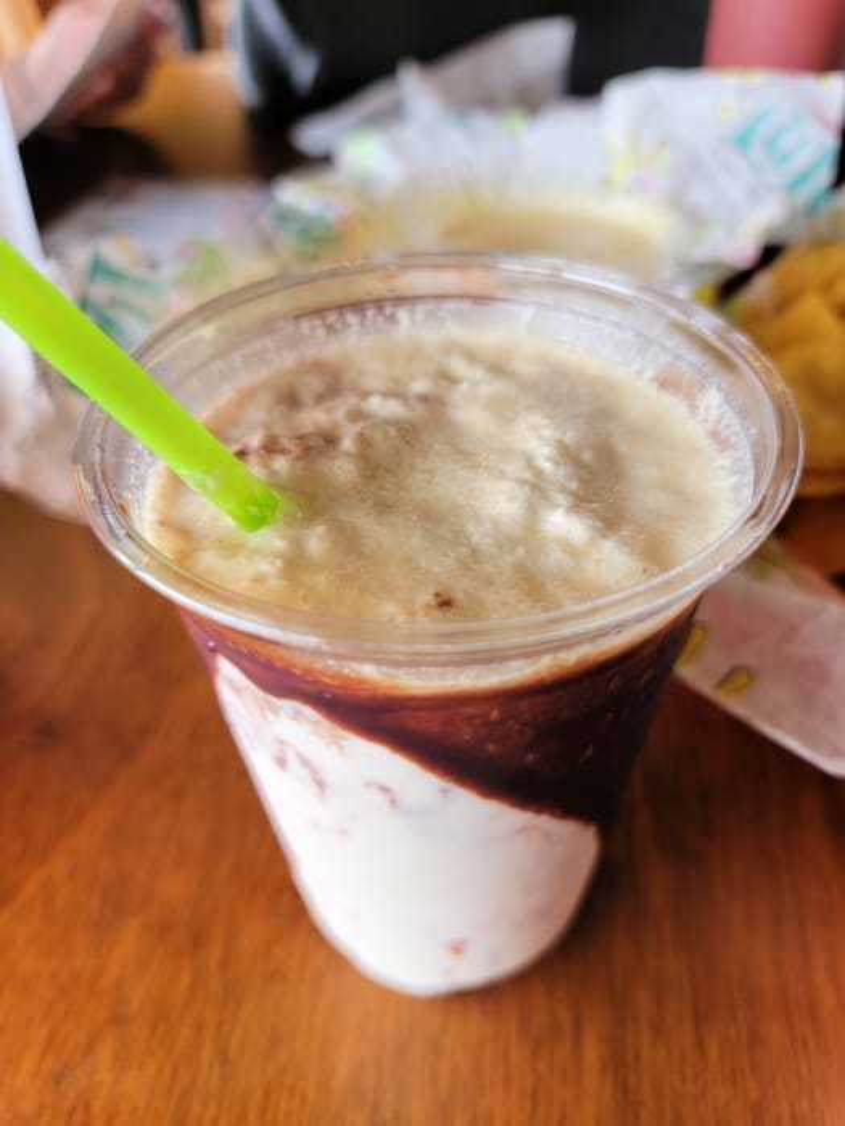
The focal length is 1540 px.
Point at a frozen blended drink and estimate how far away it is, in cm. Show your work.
Position in the image: (451, 573)
Endpoints: (393, 985), (496, 264)
Apparent span = √((496 - 393)² + (985 - 264)²) = 728 px
Physical span ≈ 10.8 cm
Depth = focal length × physical span / apparent span = 1540 × 10.8 / 728 = 22.8 cm
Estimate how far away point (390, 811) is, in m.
0.223
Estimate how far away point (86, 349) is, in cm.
19.5
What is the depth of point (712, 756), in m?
0.284
